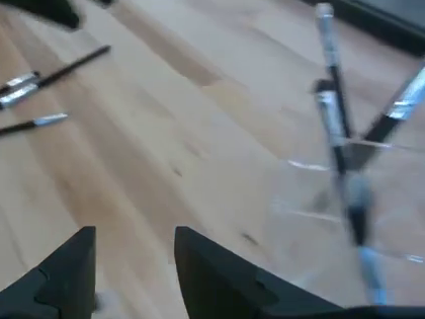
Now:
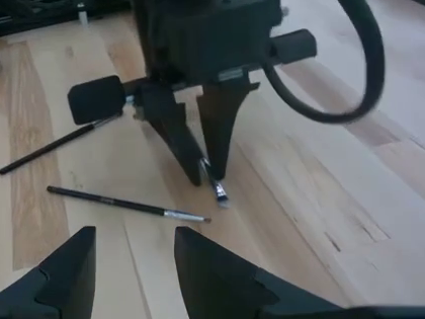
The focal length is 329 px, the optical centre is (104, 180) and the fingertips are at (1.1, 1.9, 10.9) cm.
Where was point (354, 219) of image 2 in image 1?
[188, 146]
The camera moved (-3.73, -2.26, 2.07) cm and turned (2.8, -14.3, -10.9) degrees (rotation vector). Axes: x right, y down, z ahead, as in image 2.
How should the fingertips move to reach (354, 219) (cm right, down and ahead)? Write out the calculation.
Same point in image 1: (188, 146)
Lens distortion: small
Without the rotation = (188, 146) rotated by (-2.8, 14.3, 10.9) degrees = (287, 186)
Shift in x = 287 - 354 = -67 px
Pixels from centre = 287 - 104 = 183 px
Depth = (focal length · move right - pixels from centre · move ahead) / shift = (329 · (-3.73) - 183 · 2.07) / (-67) = (-1227.17 - 378.81) / (-67) = -1605.98 / (-67) = 24.0 cm
Right of the camera ≈ 18.5 cm
Down from the camera ≈ 2.8 cm
Offset = (right, down, depth) - fingertips = (18.5, 2.8, 24.0) - (1.1, 1.9, 10.9) = (17.4, 0.9, 13.1) cm
Between the fingers? no
